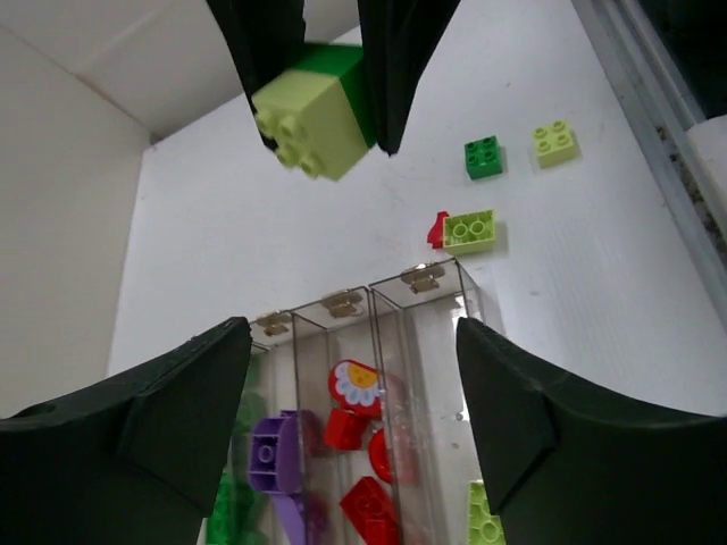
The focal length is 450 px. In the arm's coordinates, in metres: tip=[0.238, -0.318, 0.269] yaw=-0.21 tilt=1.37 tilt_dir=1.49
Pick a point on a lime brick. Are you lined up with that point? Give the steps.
Lime brick: at (553, 142)
Spot straight below the gripper: (526, 419)
Gap right in the image: about 0.066 m
Gap up in the image: about 0.236 m
Image right, in the arm's axes = (cos(yaw), sin(yaw)) = (cos(-0.21), sin(-0.21)) = (0.978, -0.208)
Image up, in the arm's axes = (-sin(yaw), cos(yaw)) = (0.208, 0.978)
Move = gap right * image right + gap up * image up = 0.066 * (0.978, -0.208) + 0.236 * (0.208, 0.978) = (0.114, 0.217) m
Goal = tip + move = (0.238, -0.318) + (0.114, 0.217) = (0.352, -0.101) m
Distance to move = sqrt(0.114^2 + 0.217^2) = 0.245 m
Lined up (within 0.02 m)? 0.245 >= 0.02, so no
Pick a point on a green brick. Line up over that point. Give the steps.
Green brick: at (483, 159)
Spot straight below the gripper: (526, 419)
Gap right in the image: about 0.002 m
Gap up in the image: about 0.241 m
Image right, in the arm's axes = (cos(yaw), sin(yaw)) = (cos(-0.21), sin(-0.21)) = (0.978, -0.208)
Image up, in the arm's axes = (-sin(yaw), cos(yaw)) = (0.208, 0.978)
Move = gap right * image right + gap up * image up = 0.002 * (0.978, -0.208) + 0.241 * (0.208, 0.978) = (0.052, 0.235) m
Goal = tip + move = (0.238, -0.318) + (0.052, 0.235) = (0.290, -0.083) m
Distance to move = sqrt(0.052^2 + 0.235^2) = 0.241 m
Lined up before moving (within 0.02 m)? 0.241 >= 0.02, so no
